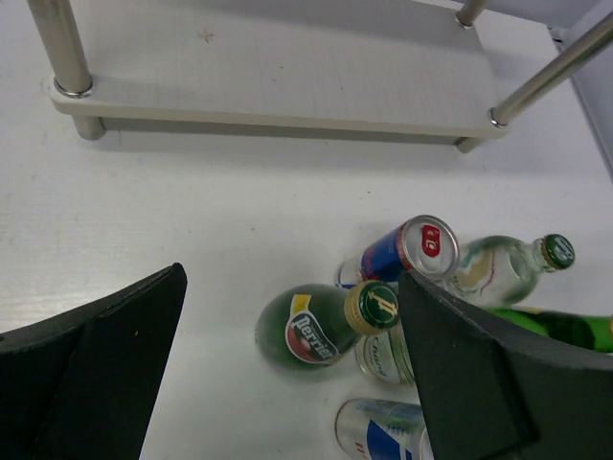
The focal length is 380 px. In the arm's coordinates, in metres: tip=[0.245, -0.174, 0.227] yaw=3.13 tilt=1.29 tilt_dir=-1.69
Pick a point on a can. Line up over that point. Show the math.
Can: pixel (375, 428)
Where the gripper would land: (217, 336)
Error right in the picture ≈ 0.115 m
Error up in the picture ≈ -0.070 m
Picture right, in the arm's axes = (cos(yaw), sin(yaw)) = (cos(3.13), sin(3.13)) = (-1.000, 0.012)
Picture up, in the arm's axes = (-sin(yaw), cos(yaw)) = (-0.012, -1.000)
Move = error right × picture right + error up × picture up = 0.115 × (-1.000, 0.012) + (-0.070) × (-0.012, -1.000) = (-0.114, 0.071) m
Target = tip + move = (0.245, -0.174) + (-0.114, 0.071) = (0.131, -0.103) m
Distance to move = √((-0.114)² + 0.071²) = 0.134 m
Lined up to begin with (within 0.02 m)? 0.134 ≥ 0.02, so no
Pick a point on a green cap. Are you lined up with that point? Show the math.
Green cap: pixel (558, 251)
Where the gripper would land: (217, 336)
Error right in the picture ≈ 0.218 m
Error up in the picture ≈ 0.054 m
Picture right, in the arm's axes = (cos(yaw), sin(yaw)) = (cos(3.13), sin(3.13)) = (-1.000, 0.012)
Picture up, in the arm's axes = (-sin(yaw), cos(yaw)) = (-0.012, -1.000)
Move = error right × picture right + error up × picture up = 0.218 × (-1.000, 0.012) + 0.054 × (-0.012, -1.000) = (-0.219, -0.051) m
Target = tip + move = (0.245, -0.174) + (-0.219, -0.051) = (0.026, -0.225) m
Distance to move = √((-0.219)² + (-0.051)²) = 0.225 m
Lined up (within 0.02 m)? 0.225 ≥ 0.02, so no
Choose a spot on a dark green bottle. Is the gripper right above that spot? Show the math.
Dark green bottle: pixel (313, 323)
Where the gripper would land: (217, 336)
Error right in the picture ≈ 0.042 m
Error up in the picture ≈ -0.004 m
Picture right, in the arm's axes = (cos(yaw), sin(yaw)) = (cos(3.13), sin(3.13)) = (-1.000, 0.012)
Picture up, in the arm's axes = (-sin(yaw), cos(yaw)) = (-0.012, -1.000)
Move = error right × picture right + error up × picture up = 0.042 × (-1.000, 0.012) + (-0.004) × (-0.012, -1.000) = (-0.042, 0.005) m
Target = tip + move = (0.245, -0.174) + (-0.042, 0.005) = (0.203, -0.169) m
Distance to move = √((-0.042)² + 0.005²) = 0.042 m
Lined up (within 0.02 m)? 0.042 ≥ 0.02, so no
